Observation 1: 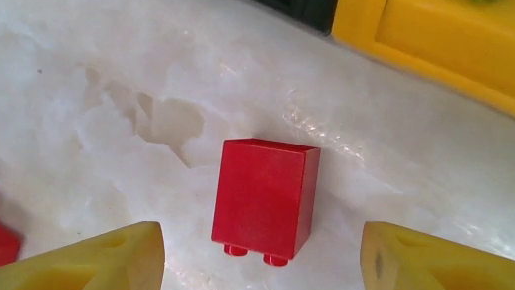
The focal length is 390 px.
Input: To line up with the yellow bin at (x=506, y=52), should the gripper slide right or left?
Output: right
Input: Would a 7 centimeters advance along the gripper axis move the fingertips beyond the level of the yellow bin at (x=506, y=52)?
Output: Yes.
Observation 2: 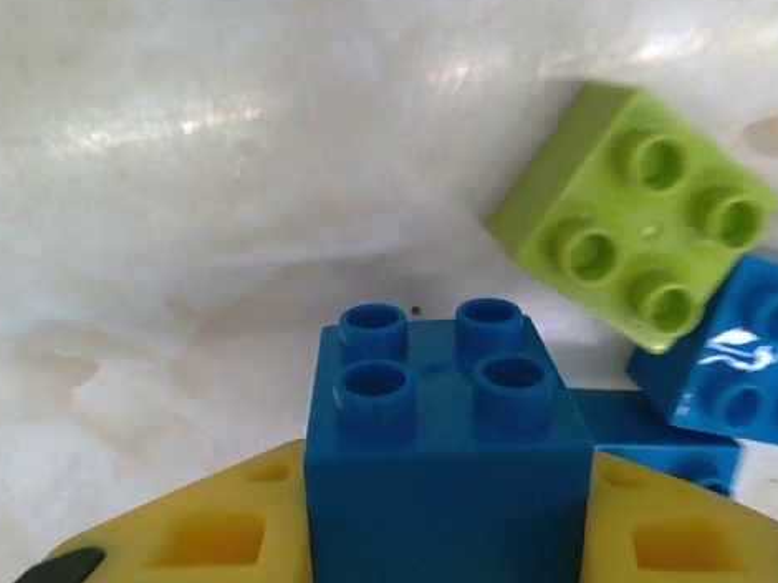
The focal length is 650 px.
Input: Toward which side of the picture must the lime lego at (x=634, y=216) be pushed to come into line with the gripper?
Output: left
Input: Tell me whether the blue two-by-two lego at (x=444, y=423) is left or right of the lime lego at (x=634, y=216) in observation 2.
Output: left
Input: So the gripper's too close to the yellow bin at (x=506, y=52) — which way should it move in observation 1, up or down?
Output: down
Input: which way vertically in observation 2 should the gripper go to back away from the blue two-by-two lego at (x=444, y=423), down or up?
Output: down
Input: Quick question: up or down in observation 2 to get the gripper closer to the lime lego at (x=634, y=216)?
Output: up
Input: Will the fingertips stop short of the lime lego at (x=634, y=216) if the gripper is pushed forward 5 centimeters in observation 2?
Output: No.
